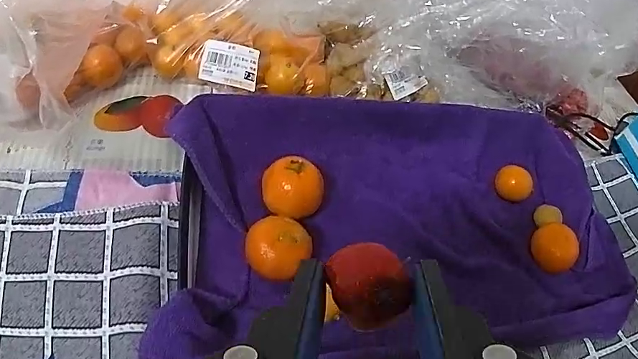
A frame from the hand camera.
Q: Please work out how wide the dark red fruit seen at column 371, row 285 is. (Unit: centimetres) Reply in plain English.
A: Looks like 2.2 cm.
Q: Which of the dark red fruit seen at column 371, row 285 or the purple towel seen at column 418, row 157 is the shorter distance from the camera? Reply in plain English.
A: The dark red fruit is the nearer one.
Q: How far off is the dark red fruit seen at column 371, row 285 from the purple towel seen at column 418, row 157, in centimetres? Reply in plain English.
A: Just about 26.9 cm.
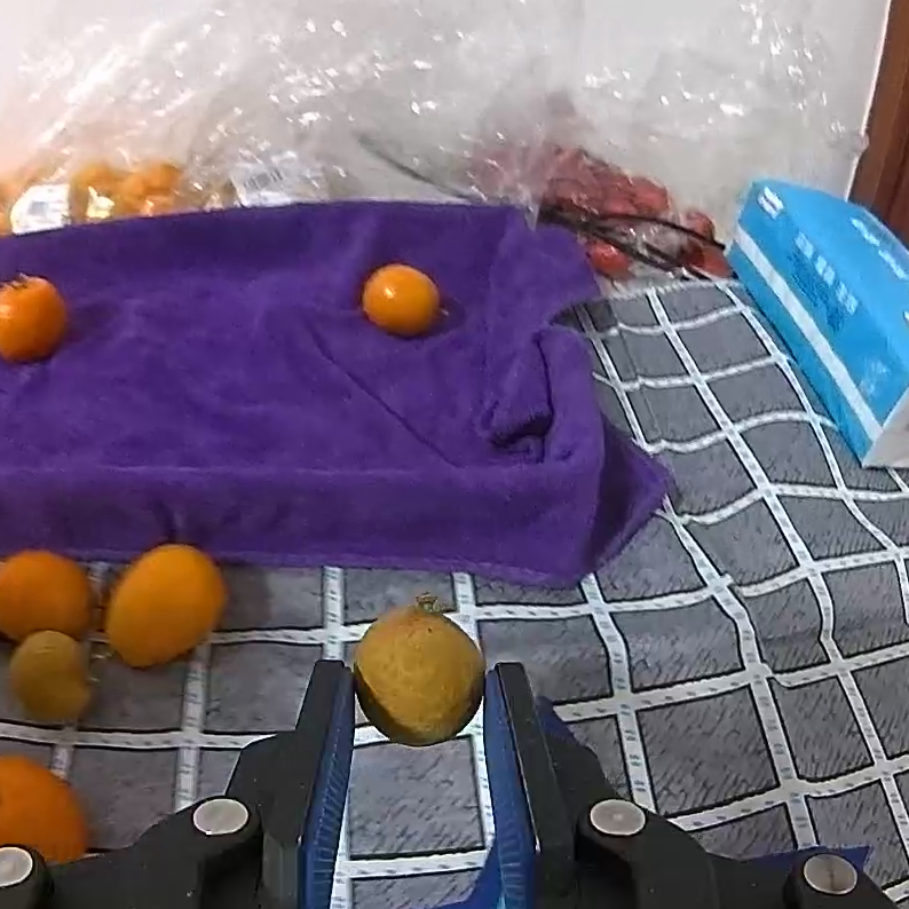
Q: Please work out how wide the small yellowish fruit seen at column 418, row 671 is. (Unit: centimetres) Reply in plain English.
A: Looks like 2.2 cm.
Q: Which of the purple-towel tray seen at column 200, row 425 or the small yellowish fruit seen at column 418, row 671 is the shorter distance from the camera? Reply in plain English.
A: The small yellowish fruit is the nearer one.
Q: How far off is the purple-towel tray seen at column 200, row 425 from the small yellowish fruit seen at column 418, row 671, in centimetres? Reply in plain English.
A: Just about 19.5 cm.
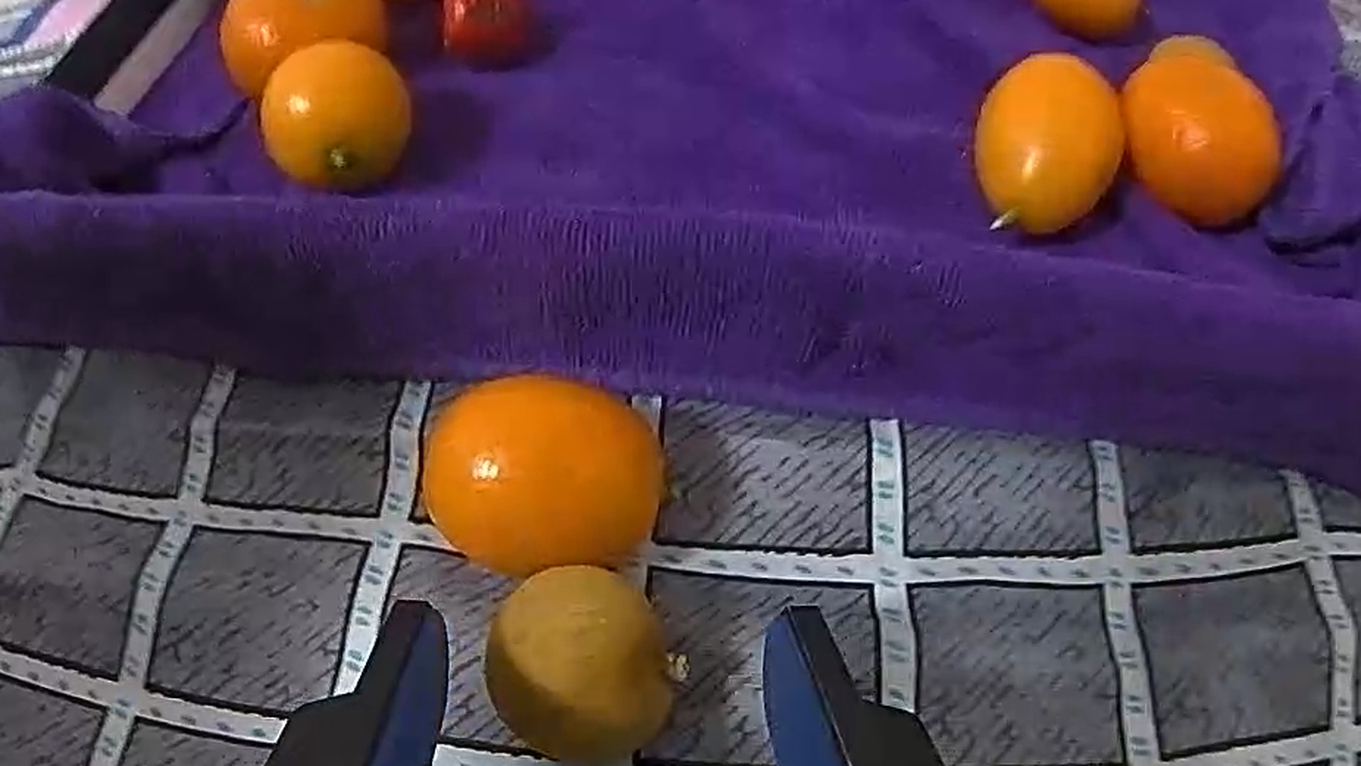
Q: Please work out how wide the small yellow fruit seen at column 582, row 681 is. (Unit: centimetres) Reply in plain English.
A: Looks like 2.6 cm.
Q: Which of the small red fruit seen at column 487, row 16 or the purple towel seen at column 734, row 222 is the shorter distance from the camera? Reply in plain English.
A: The purple towel is the nearer one.
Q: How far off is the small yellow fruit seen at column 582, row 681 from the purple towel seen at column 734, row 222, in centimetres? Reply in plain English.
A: Just about 7.0 cm.
